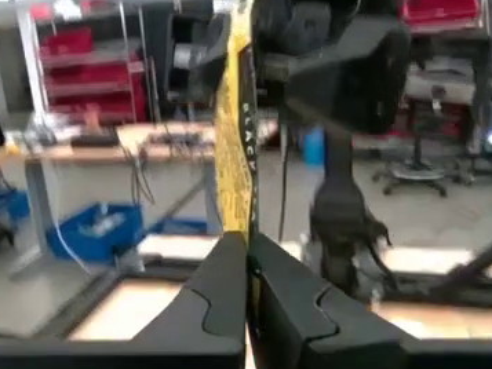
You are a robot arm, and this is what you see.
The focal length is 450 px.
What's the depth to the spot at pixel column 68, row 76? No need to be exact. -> about 481 cm
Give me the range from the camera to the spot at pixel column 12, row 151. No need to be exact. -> about 231 cm
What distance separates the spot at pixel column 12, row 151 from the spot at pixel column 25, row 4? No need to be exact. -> about 322 cm
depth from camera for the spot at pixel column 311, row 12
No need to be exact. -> about 26 cm
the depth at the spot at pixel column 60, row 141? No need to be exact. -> about 246 cm
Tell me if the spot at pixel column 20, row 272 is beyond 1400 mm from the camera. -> yes
